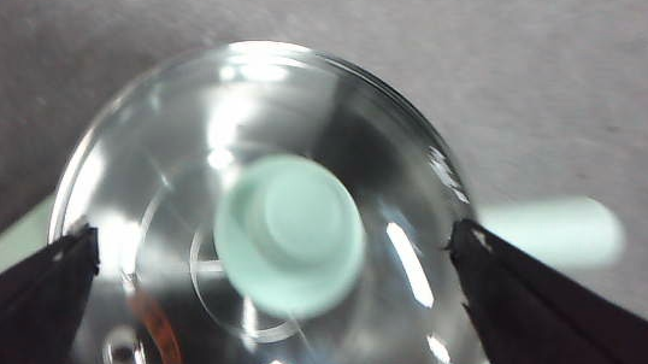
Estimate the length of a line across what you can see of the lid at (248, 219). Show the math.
Real size ~ 14.9 cm
Opposite edges: (52, 219), (458, 219)
Size in the image = 458 - 52 = 406 px
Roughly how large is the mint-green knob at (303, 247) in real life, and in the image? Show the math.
Real size ~ 4.9 cm
Opposite edges: (231, 190), (352, 285)
Size in the image = sqrt((352 - 231)**2 + (285 - 190)**2) = 154 px
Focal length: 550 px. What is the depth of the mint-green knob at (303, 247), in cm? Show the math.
Distance = focal length * real size / size in the image = 550 * 4.9 / 154 = 17.5 cm
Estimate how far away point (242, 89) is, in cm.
22.3
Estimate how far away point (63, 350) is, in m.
0.11
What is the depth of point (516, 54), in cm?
43.1
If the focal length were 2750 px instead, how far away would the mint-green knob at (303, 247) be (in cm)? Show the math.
Distance = focal length * real size / size in the image = 2750 * 4.9 / 154 = 87.5 cm
